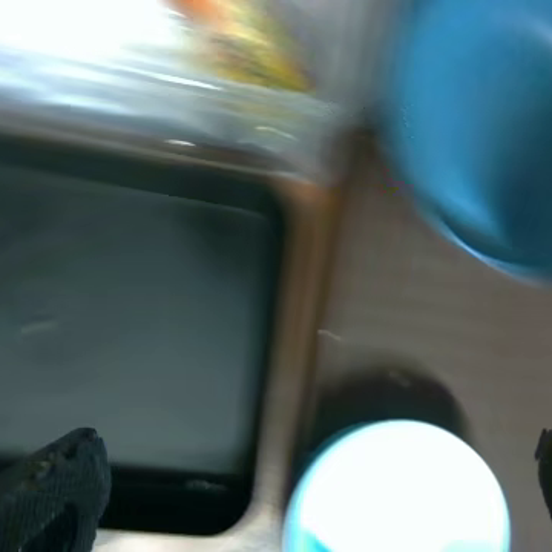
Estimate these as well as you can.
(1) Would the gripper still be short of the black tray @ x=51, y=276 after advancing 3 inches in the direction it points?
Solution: Yes
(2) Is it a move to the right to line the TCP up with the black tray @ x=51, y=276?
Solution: No
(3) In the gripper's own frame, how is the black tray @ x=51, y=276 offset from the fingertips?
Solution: Left: 5.9 inches, down: 2.0 inches and forward: 7.1 inches
